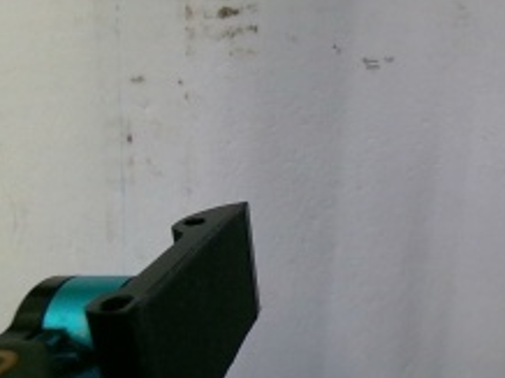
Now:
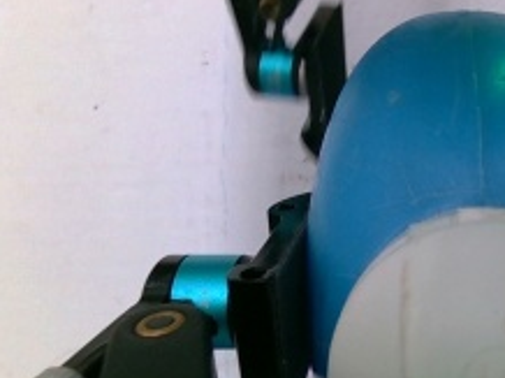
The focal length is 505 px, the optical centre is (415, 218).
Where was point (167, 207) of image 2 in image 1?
[52, 5]
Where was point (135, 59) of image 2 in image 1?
out of view
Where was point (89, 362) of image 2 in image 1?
on the gripper
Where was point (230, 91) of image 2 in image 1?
out of view
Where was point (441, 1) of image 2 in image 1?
out of view
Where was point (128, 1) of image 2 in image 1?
out of view
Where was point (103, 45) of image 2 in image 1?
out of view
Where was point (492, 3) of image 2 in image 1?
out of view
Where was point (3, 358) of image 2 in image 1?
out of view
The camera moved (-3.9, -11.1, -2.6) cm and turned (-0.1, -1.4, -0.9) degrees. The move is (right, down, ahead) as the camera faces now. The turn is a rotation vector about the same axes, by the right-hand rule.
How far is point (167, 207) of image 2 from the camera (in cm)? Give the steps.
Match in image 1: (52, 5)
Lens distortion: small
Without the rotation = (52, 5) rotated by (0.1, 1.4, 0.9) degrees = (73, 2)
Parallax in y = 2 − 207 = -205 px
Pixels from centre = 2 − 218 = -216 px
Depth = (focal length × move down − pixels from centre × move ahead) / parallax = (505 × (-11.1) − (-216) × (-2.6)) / (-205) = (-5605.5 − 561.6) / (-205) = -6167.1 / (-205) = 30.1 cm
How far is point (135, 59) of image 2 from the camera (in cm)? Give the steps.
Match in image 1: out of view, so can't triangulate
Estimated depth ≈ 29.2 cm
